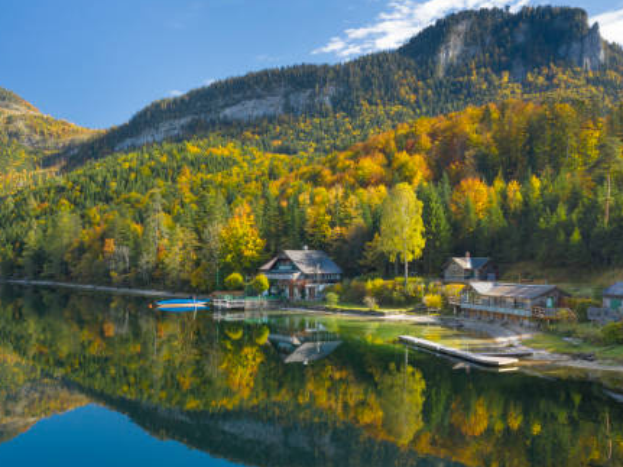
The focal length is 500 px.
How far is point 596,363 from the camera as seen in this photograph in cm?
3215

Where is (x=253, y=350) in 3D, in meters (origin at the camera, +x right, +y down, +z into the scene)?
(-4.58, 9.24, 38.53)

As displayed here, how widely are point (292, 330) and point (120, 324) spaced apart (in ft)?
60.1

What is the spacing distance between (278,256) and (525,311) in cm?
3627

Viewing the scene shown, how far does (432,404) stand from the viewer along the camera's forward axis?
2456cm

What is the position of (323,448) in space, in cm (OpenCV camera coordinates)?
(45, 858, 1947)

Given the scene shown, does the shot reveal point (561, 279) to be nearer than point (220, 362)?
No

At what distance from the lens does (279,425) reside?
2177 cm

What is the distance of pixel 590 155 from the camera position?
79546 millimetres

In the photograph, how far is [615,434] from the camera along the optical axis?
20.6m

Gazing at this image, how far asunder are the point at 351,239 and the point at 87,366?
4552cm

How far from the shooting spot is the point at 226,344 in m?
40.8

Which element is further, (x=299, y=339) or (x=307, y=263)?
(x=307, y=263)

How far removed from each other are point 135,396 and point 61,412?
12.3 ft

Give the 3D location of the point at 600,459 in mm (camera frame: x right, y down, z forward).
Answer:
(10408, 8167, 18263)

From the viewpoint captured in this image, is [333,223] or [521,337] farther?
[333,223]

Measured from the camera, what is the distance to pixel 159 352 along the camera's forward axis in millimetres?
37107

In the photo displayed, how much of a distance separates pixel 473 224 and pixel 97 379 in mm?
51622

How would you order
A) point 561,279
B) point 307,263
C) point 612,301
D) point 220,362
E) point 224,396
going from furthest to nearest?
point 307,263 > point 561,279 > point 612,301 > point 220,362 > point 224,396

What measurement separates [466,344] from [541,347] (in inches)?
204

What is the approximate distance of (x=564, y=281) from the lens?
186 feet

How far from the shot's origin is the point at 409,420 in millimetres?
22399

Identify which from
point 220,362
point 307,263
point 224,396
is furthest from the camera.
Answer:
point 307,263
